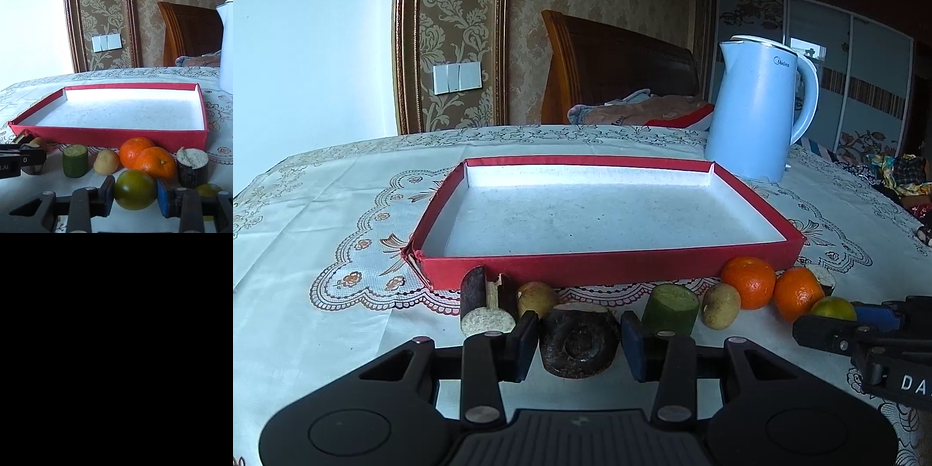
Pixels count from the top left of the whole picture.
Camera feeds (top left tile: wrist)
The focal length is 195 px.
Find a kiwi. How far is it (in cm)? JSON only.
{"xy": [106, 162], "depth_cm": 21.2}
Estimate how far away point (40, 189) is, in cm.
20.3
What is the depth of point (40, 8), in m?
0.79
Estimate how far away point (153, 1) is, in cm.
111.2
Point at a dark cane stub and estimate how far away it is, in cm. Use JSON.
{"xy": [193, 167], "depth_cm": 17.7}
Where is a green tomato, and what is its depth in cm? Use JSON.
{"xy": [135, 189], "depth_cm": 12.3}
